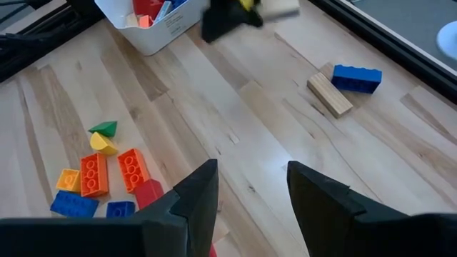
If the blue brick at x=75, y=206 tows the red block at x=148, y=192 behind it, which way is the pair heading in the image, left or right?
left
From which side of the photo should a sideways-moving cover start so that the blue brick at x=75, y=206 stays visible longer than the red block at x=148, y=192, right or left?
right
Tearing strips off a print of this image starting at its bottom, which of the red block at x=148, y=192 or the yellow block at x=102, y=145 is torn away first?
the red block
